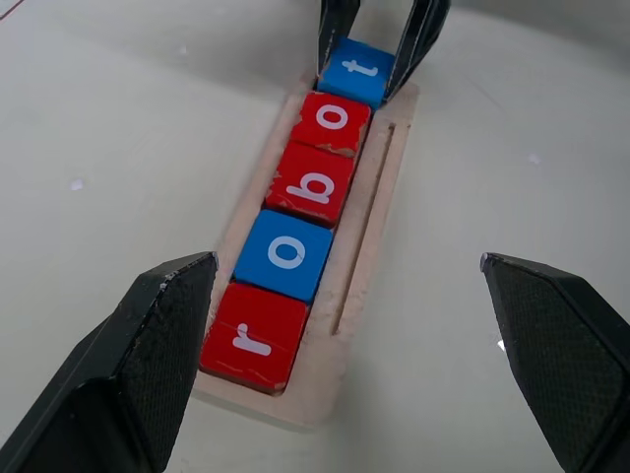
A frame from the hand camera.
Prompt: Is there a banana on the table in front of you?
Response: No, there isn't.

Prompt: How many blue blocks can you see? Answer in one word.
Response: Two

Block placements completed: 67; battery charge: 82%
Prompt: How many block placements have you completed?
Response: I have completed 67 block placements.

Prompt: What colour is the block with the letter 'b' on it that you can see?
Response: The block with the letter 'b' is red.

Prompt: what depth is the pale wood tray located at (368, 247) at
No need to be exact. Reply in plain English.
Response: From the lens, the pale wood tray located at (368, 247) is about 15 centimeters away.

